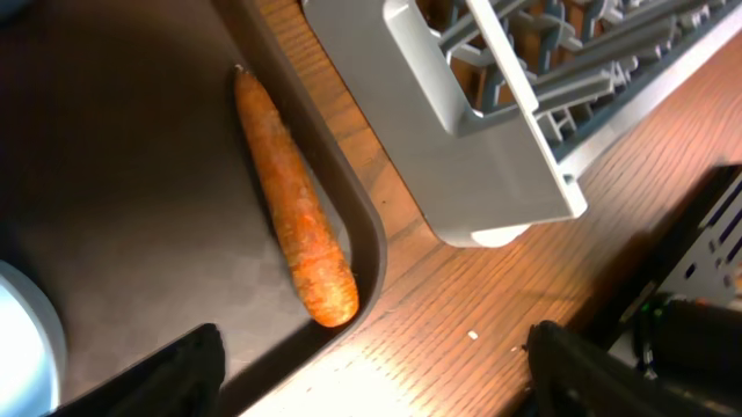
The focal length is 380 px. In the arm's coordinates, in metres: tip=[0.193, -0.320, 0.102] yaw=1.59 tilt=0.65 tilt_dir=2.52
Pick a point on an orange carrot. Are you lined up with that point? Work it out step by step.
Orange carrot: pixel (320, 271)
Going straight down, the gripper lands at: (294, 289)
Error right in the image: about 0.010 m
Error up in the image: about 0.009 m
Image right, in the arm's axes = (cos(yaw), sin(yaw)) = (cos(1.59), sin(1.59)) = (-0.019, 1.000)
Image up, in the arm's axes = (-sin(yaw), cos(yaw)) = (-1.000, -0.019)
Move = error right * image right + error up * image up = 0.010 * (-0.019, 1.000) + 0.009 * (-1.000, -0.019) = (-0.009, 0.010) m
Goal = tip + move = (0.193, -0.320) + (-0.009, 0.010) = (0.184, -0.310) m
Length of the move = sqrt((-0.009)^2 + 0.010^2) = 0.013 m
Lined up (within 0.02 m)? 0.013 < 0.02, so yes
